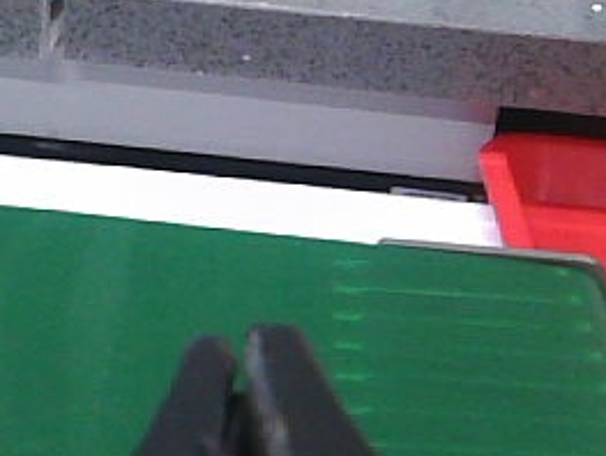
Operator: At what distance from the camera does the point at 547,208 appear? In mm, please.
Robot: 574 millimetres.
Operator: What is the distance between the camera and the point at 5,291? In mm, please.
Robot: 345 millimetres.
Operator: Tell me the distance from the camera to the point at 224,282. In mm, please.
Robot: 362 millimetres.
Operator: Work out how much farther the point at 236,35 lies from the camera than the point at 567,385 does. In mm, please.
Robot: 193 millimetres.
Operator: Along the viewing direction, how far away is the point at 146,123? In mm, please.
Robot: 571 millimetres.
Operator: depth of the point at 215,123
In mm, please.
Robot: 569 millimetres.
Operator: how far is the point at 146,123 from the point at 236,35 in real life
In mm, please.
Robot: 74 millimetres.
